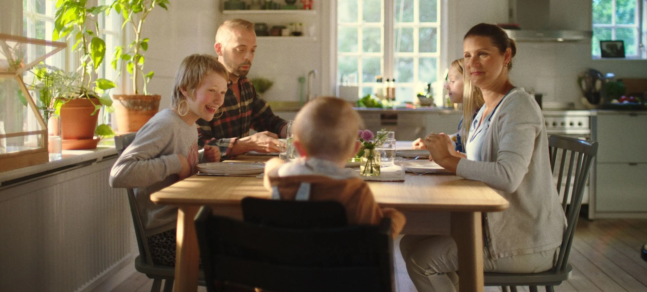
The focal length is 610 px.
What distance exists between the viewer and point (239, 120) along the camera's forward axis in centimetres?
304

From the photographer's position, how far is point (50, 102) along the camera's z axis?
8.12 ft

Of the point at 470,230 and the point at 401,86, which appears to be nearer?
the point at 470,230

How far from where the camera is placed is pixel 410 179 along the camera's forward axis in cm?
194

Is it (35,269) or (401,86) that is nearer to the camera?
(35,269)

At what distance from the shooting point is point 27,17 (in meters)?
2.70

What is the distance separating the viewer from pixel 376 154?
79.3 inches

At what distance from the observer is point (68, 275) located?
245 cm

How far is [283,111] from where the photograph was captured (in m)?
5.33

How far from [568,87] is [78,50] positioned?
4308 mm

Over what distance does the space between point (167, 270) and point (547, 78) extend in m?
4.53

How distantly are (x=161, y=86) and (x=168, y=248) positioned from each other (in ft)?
8.01

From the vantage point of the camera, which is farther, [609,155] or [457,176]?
[609,155]

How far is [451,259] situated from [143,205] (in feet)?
3.45

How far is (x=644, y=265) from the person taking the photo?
3541 mm

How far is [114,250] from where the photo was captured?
2941 millimetres

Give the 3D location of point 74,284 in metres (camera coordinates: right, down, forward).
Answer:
(-1.02, 0.57, 2.50)

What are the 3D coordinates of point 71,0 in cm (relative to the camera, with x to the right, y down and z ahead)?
(-111, -64, 269)

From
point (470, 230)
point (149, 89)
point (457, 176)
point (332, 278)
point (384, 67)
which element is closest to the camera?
point (332, 278)

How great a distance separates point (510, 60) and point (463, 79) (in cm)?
83

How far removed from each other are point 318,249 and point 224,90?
122 cm

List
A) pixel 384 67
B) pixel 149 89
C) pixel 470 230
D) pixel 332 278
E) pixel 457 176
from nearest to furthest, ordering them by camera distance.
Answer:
pixel 332 278 < pixel 470 230 < pixel 457 176 < pixel 149 89 < pixel 384 67

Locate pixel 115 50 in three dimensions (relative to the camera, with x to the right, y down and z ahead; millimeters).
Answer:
(-1180, -544, 3461)
